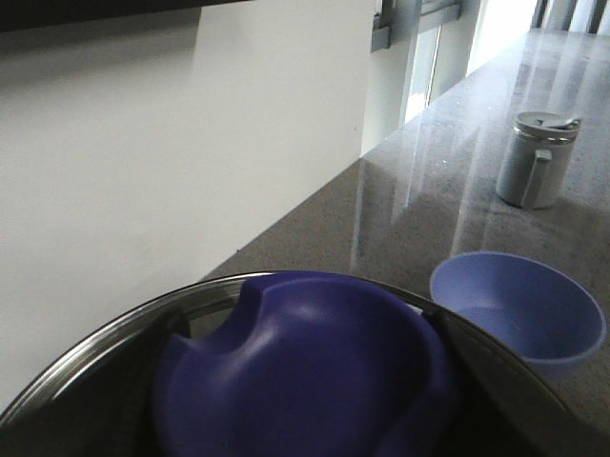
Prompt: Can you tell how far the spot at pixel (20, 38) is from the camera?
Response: 29.3 centimetres

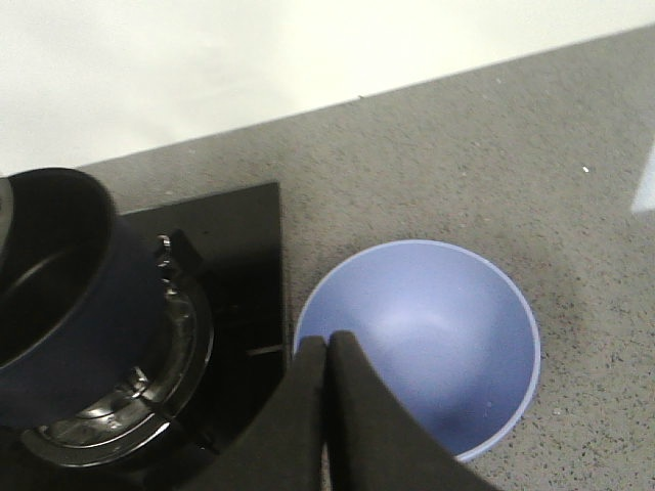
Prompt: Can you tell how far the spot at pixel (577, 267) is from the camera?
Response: 39.2 centimetres

